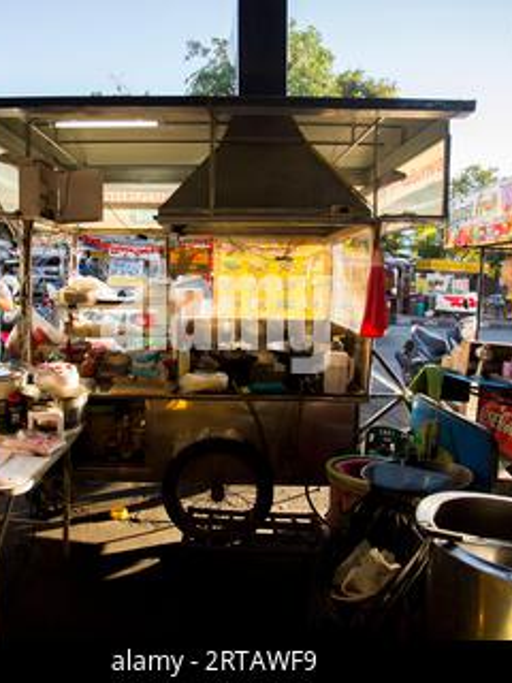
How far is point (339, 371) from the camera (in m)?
4.633
